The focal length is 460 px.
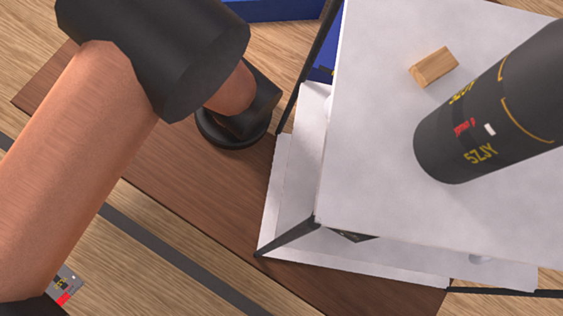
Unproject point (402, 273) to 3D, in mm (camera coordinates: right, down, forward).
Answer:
(208, 198, 791)

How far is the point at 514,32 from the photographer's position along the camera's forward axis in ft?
1.302

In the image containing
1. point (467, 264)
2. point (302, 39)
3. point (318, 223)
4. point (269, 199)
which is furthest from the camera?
point (302, 39)

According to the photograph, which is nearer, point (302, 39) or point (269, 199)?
point (269, 199)

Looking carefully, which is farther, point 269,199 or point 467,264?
point 269,199

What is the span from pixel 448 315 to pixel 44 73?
5.228 ft

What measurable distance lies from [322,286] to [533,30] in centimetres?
52.1

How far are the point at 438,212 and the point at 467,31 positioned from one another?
160 millimetres

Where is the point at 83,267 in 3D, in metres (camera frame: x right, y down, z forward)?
(-0.690, 0.382, 1.604)

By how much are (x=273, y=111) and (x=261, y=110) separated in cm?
15.5

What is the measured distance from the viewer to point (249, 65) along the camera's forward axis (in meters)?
0.714

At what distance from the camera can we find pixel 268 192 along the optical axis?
31.21 inches

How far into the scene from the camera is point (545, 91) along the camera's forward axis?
0.219 meters

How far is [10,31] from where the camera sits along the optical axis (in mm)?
1780

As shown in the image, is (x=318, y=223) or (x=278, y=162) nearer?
(x=318, y=223)

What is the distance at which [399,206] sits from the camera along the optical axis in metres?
0.342

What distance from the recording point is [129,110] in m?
0.342

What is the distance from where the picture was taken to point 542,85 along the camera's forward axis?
0.721ft

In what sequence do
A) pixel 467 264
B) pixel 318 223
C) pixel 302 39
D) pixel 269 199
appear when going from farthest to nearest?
pixel 302 39
pixel 269 199
pixel 467 264
pixel 318 223

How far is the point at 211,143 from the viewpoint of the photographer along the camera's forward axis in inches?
31.67

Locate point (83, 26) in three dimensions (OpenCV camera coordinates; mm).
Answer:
(-146, -98, 341)

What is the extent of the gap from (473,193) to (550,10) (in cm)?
226.7

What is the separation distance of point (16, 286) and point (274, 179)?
504mm
